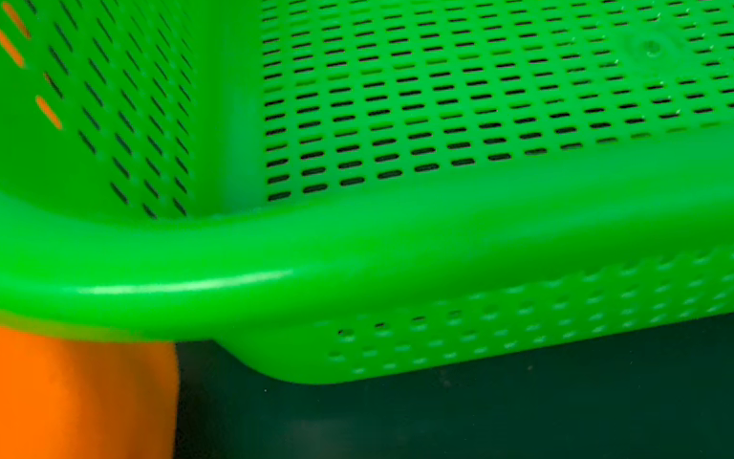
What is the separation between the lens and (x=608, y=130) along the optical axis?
0.225 metres

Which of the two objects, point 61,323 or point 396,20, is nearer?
point 61,323

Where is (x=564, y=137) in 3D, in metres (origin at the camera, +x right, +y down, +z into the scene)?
(0.069, -0.029, 0.224)

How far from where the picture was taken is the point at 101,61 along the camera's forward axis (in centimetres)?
16.6

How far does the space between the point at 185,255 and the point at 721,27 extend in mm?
241

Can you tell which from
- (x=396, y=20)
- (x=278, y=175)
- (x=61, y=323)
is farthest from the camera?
(x=396, y=20)

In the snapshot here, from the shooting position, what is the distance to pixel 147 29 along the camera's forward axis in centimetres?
19.8

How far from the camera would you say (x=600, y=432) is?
16.9 cm

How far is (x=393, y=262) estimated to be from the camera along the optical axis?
9.8cm

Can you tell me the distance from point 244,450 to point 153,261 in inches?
3.51

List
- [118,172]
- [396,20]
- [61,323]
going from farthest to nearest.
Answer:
1. [396,20]
2. [118,172]
3. [61,323]

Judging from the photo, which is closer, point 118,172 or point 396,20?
point 118,172

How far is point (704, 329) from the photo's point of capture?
0.186 meters

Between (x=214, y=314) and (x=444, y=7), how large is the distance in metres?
0.206

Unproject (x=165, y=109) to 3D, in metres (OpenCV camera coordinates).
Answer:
(-0.059, -0.032, 0.195)

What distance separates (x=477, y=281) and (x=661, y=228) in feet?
0.099

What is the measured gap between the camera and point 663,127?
0.733 ft

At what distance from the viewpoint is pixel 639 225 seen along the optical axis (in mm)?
100

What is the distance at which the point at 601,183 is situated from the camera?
3.95 inches

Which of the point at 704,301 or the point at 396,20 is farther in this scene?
the point at 396,20

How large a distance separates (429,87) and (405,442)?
12.6cm

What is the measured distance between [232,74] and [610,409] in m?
0.173

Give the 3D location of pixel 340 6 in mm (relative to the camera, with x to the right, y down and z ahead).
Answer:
(-10, -86, 276)
